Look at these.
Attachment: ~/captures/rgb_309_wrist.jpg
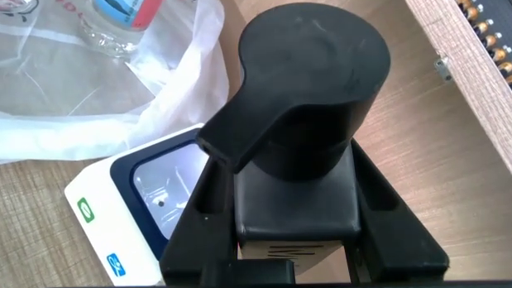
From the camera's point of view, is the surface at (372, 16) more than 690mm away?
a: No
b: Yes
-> a: No
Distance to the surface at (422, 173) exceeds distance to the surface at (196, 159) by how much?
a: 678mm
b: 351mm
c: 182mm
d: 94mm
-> d: 94mm
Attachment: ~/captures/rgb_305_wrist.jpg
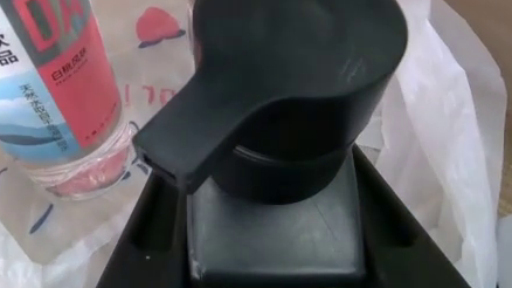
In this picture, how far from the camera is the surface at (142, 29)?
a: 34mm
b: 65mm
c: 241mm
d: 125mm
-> c: 241mm
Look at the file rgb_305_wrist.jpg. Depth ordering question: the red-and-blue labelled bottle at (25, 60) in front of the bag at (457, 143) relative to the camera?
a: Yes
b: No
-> a: Yes
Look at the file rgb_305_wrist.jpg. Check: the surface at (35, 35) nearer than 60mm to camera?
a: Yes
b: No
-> b: No
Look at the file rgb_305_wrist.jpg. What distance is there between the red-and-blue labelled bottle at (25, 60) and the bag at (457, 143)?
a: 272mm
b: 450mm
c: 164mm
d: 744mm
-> c: 164mm
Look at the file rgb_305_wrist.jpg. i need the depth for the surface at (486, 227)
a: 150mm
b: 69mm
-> a: 150mm
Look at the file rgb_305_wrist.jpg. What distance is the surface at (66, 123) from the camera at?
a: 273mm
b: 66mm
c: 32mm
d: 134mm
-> d: 134mm
